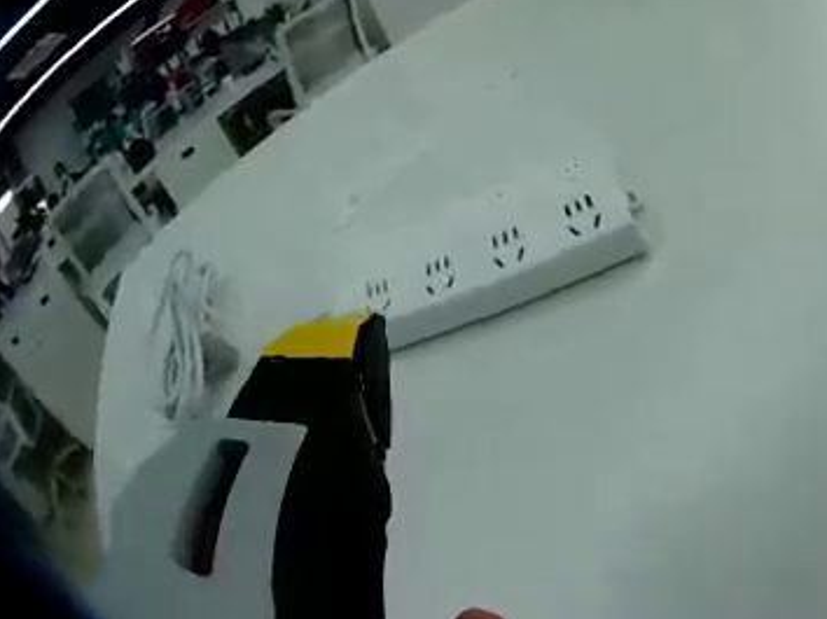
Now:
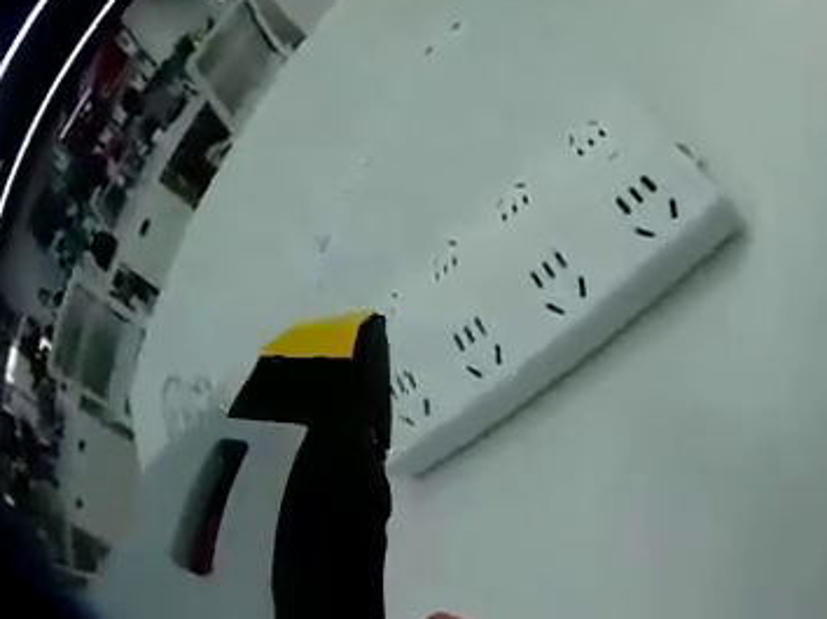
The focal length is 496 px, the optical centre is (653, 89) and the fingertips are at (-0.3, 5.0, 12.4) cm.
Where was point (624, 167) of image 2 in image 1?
[578, 186]
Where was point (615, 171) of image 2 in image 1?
[571, 188]
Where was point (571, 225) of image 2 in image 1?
[530, 214]
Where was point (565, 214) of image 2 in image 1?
[529, 207]
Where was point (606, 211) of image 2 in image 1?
[555, 211]
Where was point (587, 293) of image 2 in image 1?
[523, 259]
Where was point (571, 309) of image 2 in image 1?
[509, 266]
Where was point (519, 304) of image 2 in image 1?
[476, 254]
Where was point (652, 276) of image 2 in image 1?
[569, 262]
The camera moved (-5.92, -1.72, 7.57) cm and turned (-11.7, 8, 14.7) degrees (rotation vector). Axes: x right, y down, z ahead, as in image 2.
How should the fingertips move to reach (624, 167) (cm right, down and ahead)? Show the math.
Match in image 1: (578, 186)
Lens distortion: small
With the camera's turn undone = (578, 186) rotated by (11.7, -8, -14.7) degrees = (523, 110)
Shift in x = 523 - 624 = -101 px
Pixels from centre = 523 - 653 = -130 px
Depth = (focal length * move right - pixels from centre * move ahead) / shift = (496 * (-5.92) - (-130) * 7.57) / (-101) = (-2936.32 - (-984.1)) / (-101) = -1952.22 / (-101) = 19.3 cm
Right of the camera = (x - centre x) * depth / focal length = (624 - 653) * 19.3 / 496 = -1.1 cm
Down from the camera = (y - centre y) * depth / focal length = (167 - 89) * 19.3 / 496 = 3.0 cm
Offset = (right, down, depth) - fingertips = (-1.1, 3.0, 19.3) - (-0.3, 5.0, 12.4) = (-0.8, -2.0, 6.9) cm
Is that point where the fingertips would close? no
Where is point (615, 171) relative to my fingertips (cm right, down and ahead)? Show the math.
Match in image 1: (571, 188)
Lens distortion: small
With the camera's turn undone = (571, 188) rotated by (11.7, -8, -14.7) degrees = (517, 114)
Shift in x = 517 - 615 = -98 px
Pixels from centre = 517 - 653 = -136 px
Depth = (focal length * move right - pixels from centre * move ahead) / shift = (496 * (-5.92) - (-136) * 7.57) / (-98) = (-2936.32 - (-1029.52)) / (-98) = -1906.8 / (-98) = 19.5 cm
Right of the camera = (x - centre x) * depth / focal length = (615 - 653) * 19.5 / 496 = -1.5 cm
Down from the camera = (y - centre y) * depth / focal length = (171 - 89) * 19.5 / 496 = 3.2 cm
Offset = (right, down, depth) - fingertips = (-1.5, 3.2, 19.5) - (-0.3, 5.0, 12.4) = (-1.2, -1.8, 7.1) cm
Is that point where the fingertips would close? no
